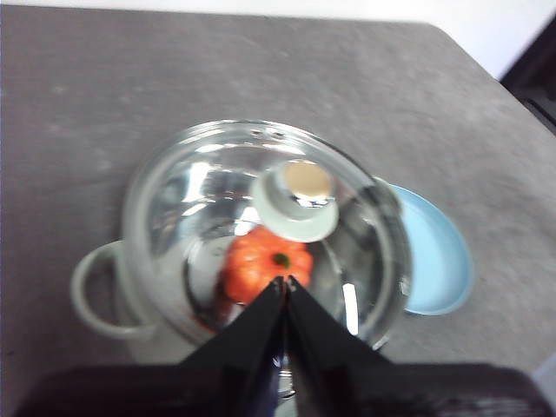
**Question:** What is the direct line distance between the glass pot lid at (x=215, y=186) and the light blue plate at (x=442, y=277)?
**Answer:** 13.0 in

